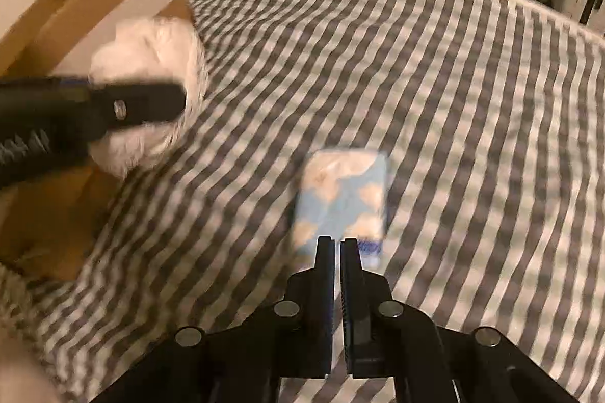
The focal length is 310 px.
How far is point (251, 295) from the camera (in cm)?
16.6
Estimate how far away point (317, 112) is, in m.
0.231
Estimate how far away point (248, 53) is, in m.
0.271
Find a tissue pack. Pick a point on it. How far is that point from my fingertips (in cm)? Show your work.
Where the fingertips would meet: pixel (339, 251), depth ~ 12.9 cm
Tissue pack: pixel (344, 201), depth ~ 18.1 cm
Forward = object depth - fingertip depth = 18.1 - 12.9 = 5.2 cm
Right of the fingertips ~ 0.3 cm
Down from the fingertips ~ -1.5 cm
Total distance = sqrt(forward**2 + right**2 + down**2) = sqrt(5.2**2 + 0.3**2 + (-1.5)**2) = 5.4 cm
